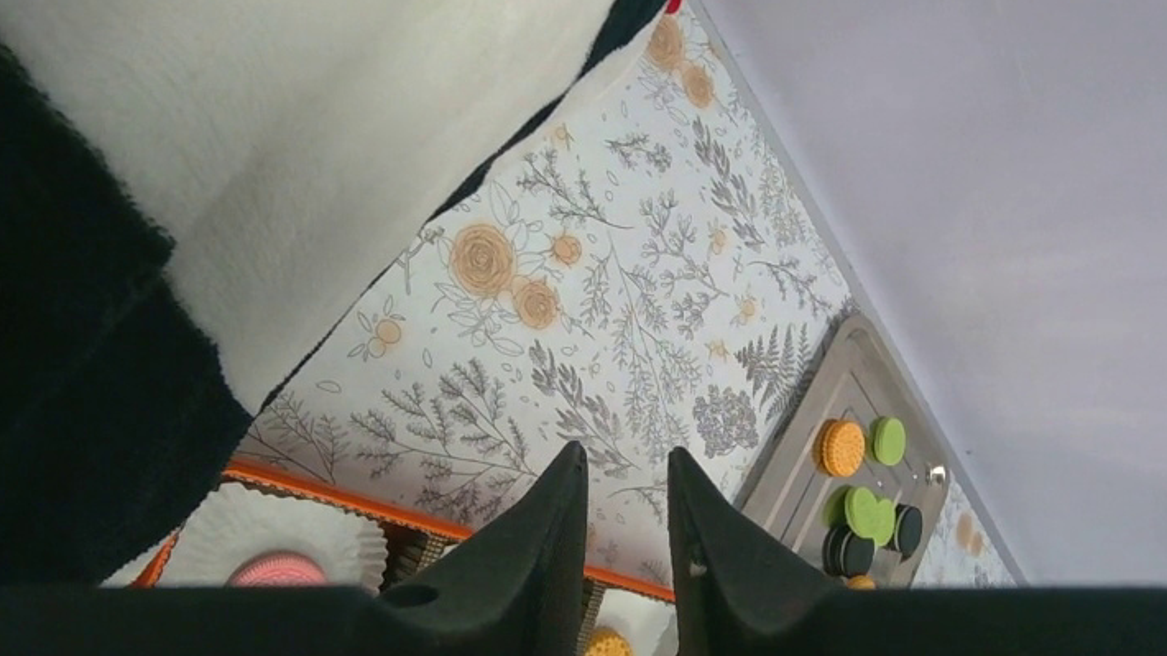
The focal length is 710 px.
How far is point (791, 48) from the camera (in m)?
0.490
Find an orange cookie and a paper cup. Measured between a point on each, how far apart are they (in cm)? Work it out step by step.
Orange cookie: pixel (842, 433), depth ≈ 59.4 cm
Paper cup: pixel (245, 523), depth ≈ 30.7 cm
Offset across the image ≈ 34.3 cm
Depth offset = 59.4 - 30.7 = 28.7 cm
Total distance = sqrt(offset across the image^2 + depth offset^2) = sqrt(34.3^2 + 28.7^2) = 44.7 cm
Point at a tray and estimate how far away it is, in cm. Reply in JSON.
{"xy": [855, 390], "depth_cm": 62.6}
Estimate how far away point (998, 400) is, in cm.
67.6
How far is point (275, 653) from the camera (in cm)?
3.2
